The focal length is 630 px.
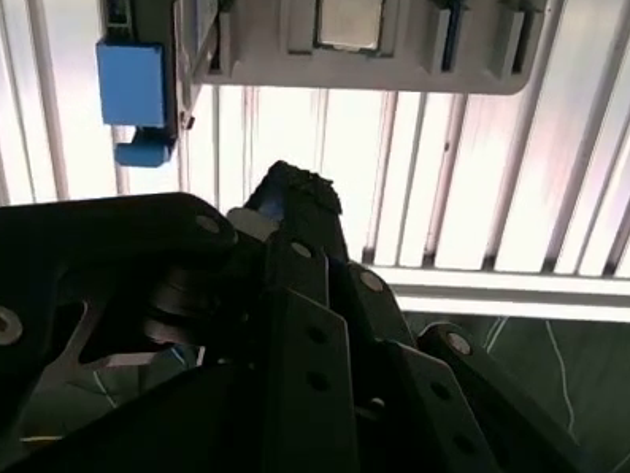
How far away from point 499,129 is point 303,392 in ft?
1.082

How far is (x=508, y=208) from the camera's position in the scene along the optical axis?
41.1 cm

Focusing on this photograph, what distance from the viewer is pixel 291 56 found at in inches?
13.14

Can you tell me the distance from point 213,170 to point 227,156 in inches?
0.53

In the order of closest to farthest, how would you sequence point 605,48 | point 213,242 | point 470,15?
point 213,242 < point 470,15 < point 605,48

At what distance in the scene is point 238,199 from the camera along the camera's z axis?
0.399m

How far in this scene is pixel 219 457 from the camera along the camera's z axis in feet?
0.238

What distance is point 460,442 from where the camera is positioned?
88 mm

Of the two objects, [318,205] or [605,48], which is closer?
[318,205]

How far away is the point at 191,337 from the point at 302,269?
0.079ft

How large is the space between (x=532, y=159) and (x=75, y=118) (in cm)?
27.6

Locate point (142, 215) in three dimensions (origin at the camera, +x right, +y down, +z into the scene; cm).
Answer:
(-2.9, -0.4, 10.3)

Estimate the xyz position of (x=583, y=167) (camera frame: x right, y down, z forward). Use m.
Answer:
(0.161, -0.042, 0.396)

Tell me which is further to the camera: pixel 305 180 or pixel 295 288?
pixel 305 180

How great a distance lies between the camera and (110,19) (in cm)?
18.9

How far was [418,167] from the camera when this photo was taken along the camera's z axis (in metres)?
0.392

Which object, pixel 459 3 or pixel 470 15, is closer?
pixel 459 3

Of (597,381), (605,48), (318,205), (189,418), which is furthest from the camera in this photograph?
(597,381)

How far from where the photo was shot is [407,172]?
1.291 ft

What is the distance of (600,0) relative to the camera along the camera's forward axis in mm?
345

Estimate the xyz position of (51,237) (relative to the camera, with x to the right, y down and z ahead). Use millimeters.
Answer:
(-38, 0, 87)

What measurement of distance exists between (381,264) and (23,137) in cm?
24.3

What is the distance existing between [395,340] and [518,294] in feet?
1.158
